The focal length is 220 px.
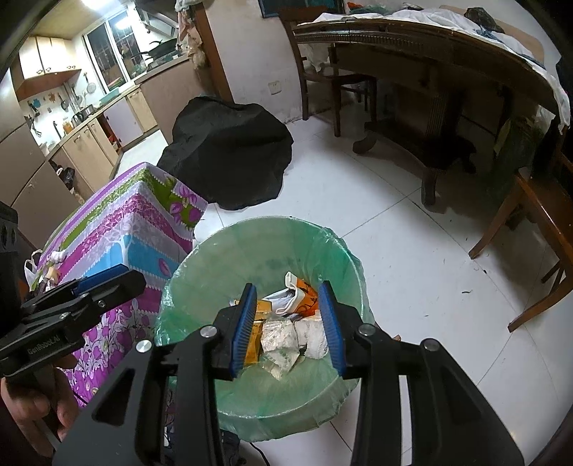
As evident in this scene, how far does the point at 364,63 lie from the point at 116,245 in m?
0.872

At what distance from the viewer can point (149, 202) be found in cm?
41.5

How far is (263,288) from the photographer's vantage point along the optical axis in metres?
0.363

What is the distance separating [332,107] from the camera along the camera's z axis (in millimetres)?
1186

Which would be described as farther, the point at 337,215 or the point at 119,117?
the point at 119,117

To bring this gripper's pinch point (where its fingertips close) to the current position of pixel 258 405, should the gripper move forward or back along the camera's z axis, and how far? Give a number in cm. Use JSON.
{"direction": "forward", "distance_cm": 3.6}

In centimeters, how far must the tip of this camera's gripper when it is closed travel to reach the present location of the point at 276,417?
11.6

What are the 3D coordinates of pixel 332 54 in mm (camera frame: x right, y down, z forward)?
(173, -726, 637)

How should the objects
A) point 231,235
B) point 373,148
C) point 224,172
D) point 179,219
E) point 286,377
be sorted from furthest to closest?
1. point 373,148
2. point 224,172
3. point 179,219
4. point 231,235
5. point 286,377

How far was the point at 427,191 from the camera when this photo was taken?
2.649 ft

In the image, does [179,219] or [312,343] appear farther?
[179,219]

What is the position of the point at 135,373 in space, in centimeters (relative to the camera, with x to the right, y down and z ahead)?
(-4.9, 4.4, 4.7)

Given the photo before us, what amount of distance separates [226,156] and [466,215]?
47.80 inches

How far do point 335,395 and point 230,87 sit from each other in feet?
5.143

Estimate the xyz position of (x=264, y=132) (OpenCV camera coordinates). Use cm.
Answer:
(-13.8, -58.8, 113.3)

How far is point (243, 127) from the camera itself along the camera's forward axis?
1.059 m

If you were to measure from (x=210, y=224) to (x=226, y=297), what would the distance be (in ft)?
2.511

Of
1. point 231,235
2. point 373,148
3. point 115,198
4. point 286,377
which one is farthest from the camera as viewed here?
point 373,148

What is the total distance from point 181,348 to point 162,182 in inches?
22.62

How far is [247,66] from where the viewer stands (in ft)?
3.630

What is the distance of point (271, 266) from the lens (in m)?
0.345

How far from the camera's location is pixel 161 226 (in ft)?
1.431

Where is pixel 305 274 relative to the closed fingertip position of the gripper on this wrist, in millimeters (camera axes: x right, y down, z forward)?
(24, 20, 200)

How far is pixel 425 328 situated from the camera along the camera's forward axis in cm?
56.2

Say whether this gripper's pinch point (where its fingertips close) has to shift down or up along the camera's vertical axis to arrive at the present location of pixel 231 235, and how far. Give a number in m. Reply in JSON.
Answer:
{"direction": "up", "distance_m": 0.038}

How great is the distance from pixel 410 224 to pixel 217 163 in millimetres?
935
